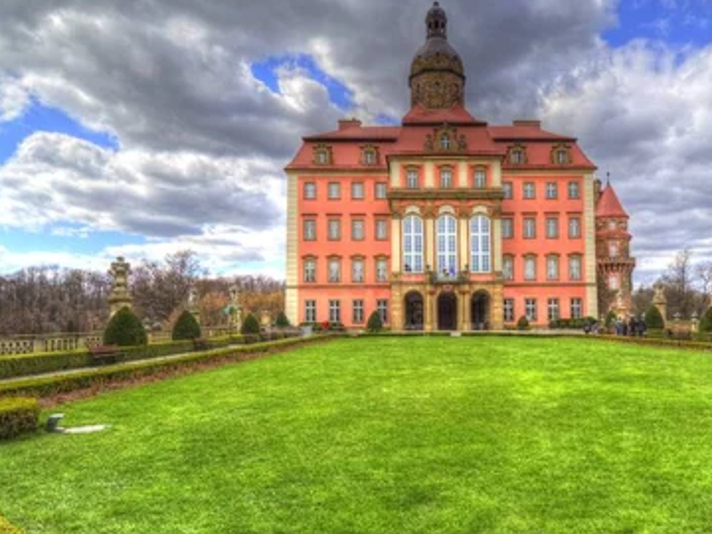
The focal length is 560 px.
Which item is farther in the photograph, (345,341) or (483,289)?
(483,289)

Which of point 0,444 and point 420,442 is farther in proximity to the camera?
point 0,444

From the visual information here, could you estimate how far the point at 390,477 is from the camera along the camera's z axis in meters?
6.39

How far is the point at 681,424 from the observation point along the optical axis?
8039 mm

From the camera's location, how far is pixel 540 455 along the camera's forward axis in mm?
6870

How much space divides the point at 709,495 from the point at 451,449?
10.5 feet

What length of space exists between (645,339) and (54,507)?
2641 cm

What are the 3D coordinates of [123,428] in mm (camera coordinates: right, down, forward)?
(-3841, 2743, 9969)

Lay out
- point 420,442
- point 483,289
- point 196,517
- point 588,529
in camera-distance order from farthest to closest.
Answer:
point 483,289 → point 420,442 → point 196,517 → point 588,529

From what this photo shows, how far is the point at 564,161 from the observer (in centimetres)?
4513

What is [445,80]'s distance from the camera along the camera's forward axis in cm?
5149

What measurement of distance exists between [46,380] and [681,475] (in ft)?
45.4

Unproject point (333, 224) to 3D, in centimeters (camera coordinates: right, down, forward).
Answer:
(-159, -340, 4682)

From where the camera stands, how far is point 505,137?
156ft

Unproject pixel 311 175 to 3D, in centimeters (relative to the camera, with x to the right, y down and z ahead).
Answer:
(-331, -740, 4720)

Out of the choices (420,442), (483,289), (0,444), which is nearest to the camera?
(420,442)

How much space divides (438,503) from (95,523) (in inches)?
130

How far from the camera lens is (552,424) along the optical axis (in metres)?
8.54

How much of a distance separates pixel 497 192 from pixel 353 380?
105 feet

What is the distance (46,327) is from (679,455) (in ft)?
239

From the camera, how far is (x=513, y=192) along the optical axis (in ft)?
150

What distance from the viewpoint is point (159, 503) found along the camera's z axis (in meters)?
6.07

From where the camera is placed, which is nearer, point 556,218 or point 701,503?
point 701,503
